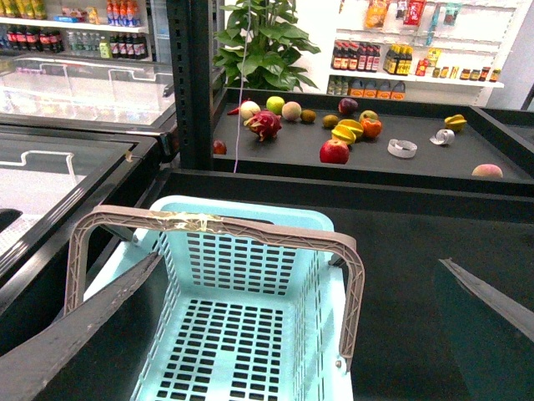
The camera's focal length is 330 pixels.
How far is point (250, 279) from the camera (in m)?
0.621
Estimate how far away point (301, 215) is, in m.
0.558
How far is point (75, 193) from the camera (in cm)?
63.3
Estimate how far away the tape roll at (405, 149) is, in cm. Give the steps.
True span ≈ 10.5 cm
Opposite edges: (388, 145), (415, 152)
Span in pixels = √((415 − 388)² + (152 − 145)²) = 28 px
Distance = focal length × true span ÷ span in pixels = 330 × 10.5 ÷ 28 = 123.8 cm
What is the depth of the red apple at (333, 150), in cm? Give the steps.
True span ≈ 9.4 cm
Opposite edges: (320, 150), (349, 152)
Span in pixels = √((349 − 320)² + (152 − 150)²) = 29 px
Distance = focal length × true span ÷ span in pixels = 330 × 9.4 ÷ 29 = 107.0 cm
